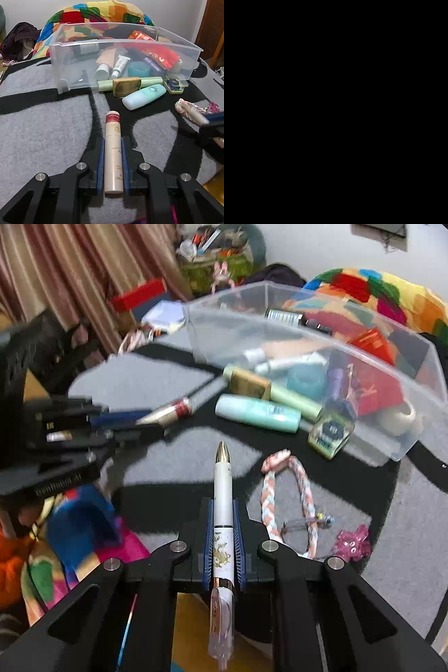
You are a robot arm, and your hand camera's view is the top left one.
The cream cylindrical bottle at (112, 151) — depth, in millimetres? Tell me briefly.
The distance between the lens and the cream cylindrical bottle at (112, 151) is 107 millimetres.
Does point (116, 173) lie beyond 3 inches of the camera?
yes
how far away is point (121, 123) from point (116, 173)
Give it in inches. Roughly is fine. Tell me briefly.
As the crow flies, point (116, 173) to point (121, 123) is 3 inches.
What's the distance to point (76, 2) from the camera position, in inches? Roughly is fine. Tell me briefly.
Point (76, 2) is at a depth of 47 inches.
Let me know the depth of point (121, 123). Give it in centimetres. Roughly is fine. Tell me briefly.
Relative to the camera, point (121, 123) sits at a depth of 16 centimetres.
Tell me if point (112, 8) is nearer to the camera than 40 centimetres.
no
